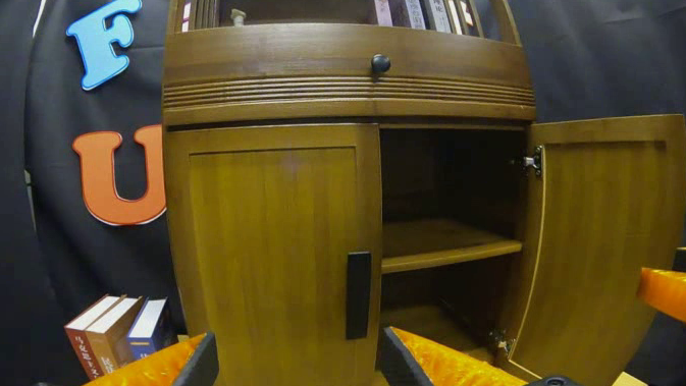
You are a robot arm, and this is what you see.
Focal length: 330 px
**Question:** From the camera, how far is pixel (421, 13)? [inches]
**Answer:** Maybe 25.1 inches.

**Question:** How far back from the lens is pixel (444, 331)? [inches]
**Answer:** 27.0 inches.

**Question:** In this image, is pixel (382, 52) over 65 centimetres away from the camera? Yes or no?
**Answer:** no

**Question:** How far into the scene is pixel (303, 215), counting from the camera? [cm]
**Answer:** Approximately 41.6 centimetres.

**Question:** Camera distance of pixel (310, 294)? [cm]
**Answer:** 43.4 centimetres, roughly.

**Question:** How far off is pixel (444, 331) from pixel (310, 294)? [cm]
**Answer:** I'd say 44.0 centimetres.

